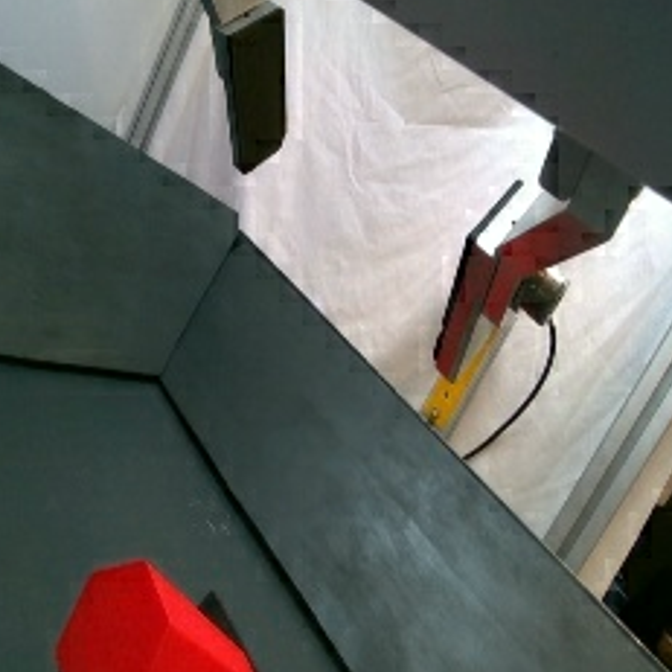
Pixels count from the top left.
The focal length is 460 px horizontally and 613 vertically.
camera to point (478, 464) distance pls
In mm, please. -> 579
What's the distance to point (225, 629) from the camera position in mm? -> 293
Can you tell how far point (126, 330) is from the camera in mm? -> 500
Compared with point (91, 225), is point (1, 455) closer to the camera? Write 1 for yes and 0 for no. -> 1
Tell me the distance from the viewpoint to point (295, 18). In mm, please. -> 821
